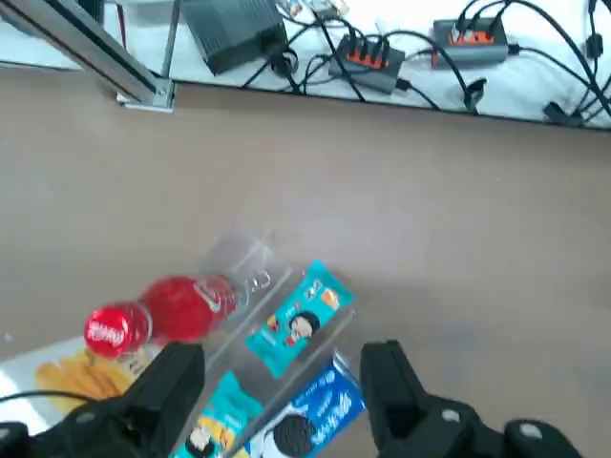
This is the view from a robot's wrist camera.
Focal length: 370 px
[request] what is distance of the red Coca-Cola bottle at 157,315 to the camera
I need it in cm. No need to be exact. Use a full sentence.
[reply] The z-distance from the camera to the red Coca-Cola bottle at 157,315 is 22 cm.
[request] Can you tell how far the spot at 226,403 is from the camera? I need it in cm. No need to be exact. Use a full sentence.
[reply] Looking through the camera, the spot at 226,403 is about 39 cm away.
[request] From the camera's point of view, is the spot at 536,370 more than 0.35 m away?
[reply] yes
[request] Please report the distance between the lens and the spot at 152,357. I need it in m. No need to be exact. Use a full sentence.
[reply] Relative to the camera, the spot at 152,357 sits at a depth of 0.35 m.
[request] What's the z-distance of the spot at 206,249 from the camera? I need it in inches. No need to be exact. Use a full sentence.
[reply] The camera is separated from the spot at 206,249 by 21 in.
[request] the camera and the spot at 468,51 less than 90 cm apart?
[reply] yes
